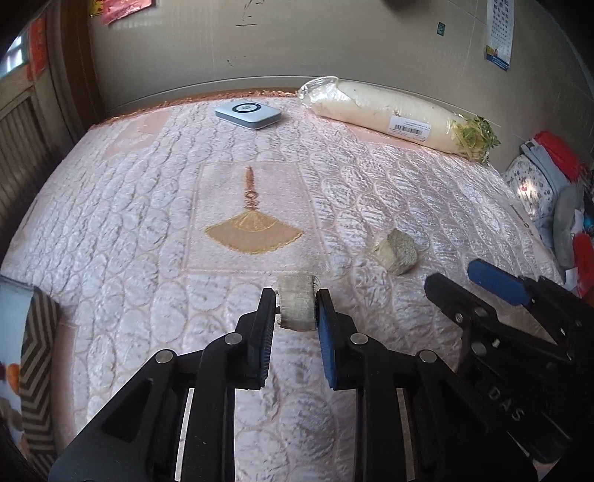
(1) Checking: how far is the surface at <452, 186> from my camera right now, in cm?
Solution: Roughly 23.2 centimeters.
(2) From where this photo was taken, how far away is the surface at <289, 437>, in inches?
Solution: 3.6 inches or so.
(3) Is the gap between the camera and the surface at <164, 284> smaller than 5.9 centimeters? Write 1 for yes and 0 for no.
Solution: 0
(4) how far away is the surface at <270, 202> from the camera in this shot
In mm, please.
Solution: It's about 194 millimeters away.
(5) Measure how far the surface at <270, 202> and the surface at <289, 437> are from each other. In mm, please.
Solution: About 175 millimeters, straight-line.
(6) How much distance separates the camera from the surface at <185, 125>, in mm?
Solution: 282 millimeters, roughly.
